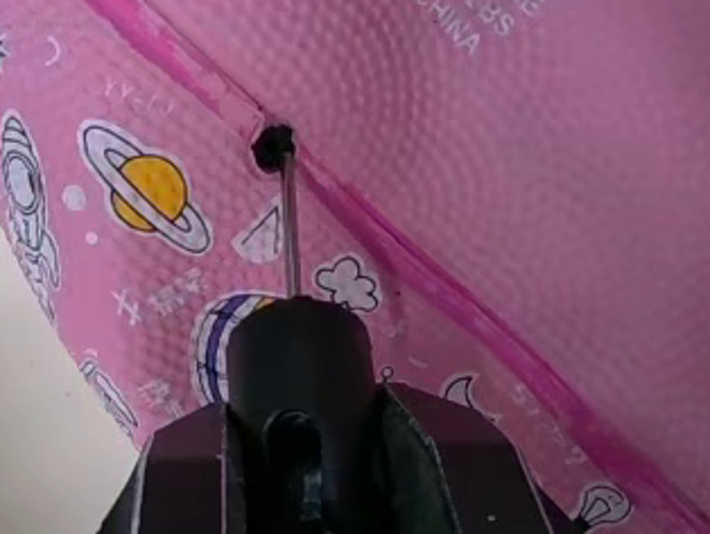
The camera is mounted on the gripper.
Of the spot at (437, 442) and the spot at (267, 19), the one nearer the lens is the spot at (437, 442).
The segment joining the spot at (543, 236) and the spot at (367, 426) has a length of 0.036 meters.
Along the camera's viewing axis, the spot at (317, 186) is 0.111 meters out.
The camera sees the spot at (543, 236) at a depth of 0.113 meters.
Given the spot at (541, 354) and the spot at (367, 426), the farther one from the lens is the spot at (541, 354).
The spot at (437, 442) and the spot at (23, 202) are 0.069 meters apart.
The spot at (23, 202) sits 0.118 meters from the camera.
